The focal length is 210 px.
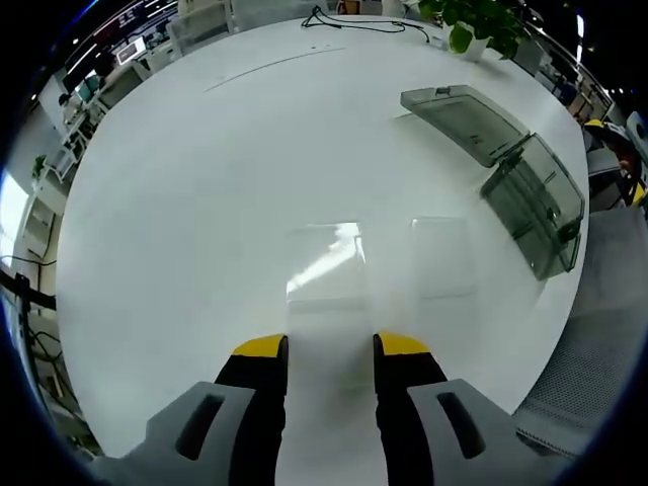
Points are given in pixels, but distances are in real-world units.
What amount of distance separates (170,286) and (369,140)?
21.5 centimetres

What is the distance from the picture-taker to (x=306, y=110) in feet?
0.666

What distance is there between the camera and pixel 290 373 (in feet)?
0.372

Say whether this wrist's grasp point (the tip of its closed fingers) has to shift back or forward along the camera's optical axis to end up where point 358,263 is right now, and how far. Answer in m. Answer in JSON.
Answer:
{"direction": "forward", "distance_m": 0.024}

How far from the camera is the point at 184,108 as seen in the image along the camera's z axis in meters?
0.232

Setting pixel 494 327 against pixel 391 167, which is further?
pixel 391 167

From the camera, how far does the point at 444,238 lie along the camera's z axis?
0.145 m

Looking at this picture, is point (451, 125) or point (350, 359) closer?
point (350, 359)

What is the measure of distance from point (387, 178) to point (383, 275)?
0.081 m

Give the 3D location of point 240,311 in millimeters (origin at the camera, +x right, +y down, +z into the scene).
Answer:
(-58, 46, 128)

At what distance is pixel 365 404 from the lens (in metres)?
0.105

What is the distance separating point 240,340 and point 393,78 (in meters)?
0.369

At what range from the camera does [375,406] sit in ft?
0.340

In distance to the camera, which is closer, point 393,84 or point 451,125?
point 451,125

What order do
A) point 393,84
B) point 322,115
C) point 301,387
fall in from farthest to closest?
1. point 393,84
2. point 322,115
3. point 301,387

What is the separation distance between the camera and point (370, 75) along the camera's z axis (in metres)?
0.243

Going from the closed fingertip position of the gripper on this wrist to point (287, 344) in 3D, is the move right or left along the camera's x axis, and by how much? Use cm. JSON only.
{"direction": "left", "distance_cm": 2.6}

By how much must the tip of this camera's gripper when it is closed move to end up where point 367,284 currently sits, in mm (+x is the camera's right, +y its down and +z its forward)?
(21, -31, 19)

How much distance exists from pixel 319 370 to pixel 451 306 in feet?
0.321

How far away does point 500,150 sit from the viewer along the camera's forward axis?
13.9cm

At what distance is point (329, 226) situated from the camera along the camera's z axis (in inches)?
5.90

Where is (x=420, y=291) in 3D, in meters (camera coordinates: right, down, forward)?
(0.062, 0.033, 0.132)

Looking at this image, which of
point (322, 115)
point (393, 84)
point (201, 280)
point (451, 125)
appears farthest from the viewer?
point (393, 84)

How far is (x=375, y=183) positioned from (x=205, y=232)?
0.464 ft

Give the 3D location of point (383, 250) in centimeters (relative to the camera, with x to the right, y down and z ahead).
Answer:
(3.7, 0.6, 14.3)

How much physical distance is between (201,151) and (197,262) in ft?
0.419

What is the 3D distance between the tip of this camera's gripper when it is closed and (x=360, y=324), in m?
0.020
